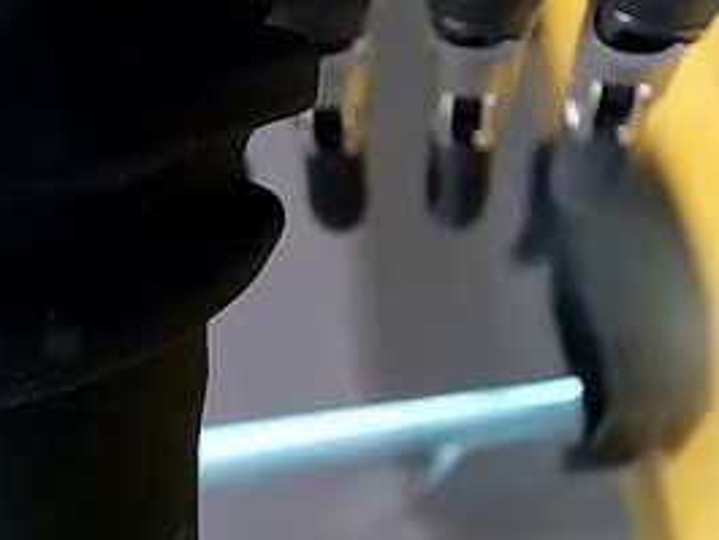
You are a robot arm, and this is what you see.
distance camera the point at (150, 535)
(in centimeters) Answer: It's about 8.0 centimeters away.
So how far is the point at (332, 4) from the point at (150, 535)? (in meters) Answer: 0.061 meters or so.
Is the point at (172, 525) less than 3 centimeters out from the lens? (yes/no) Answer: No.
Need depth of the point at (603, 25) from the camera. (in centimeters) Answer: I'd say 14.0 centimeters.
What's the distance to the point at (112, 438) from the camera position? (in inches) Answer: It's roughly 2.9 inches from the lens.
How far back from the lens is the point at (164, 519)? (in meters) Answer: Estimated at 0.081 meters.
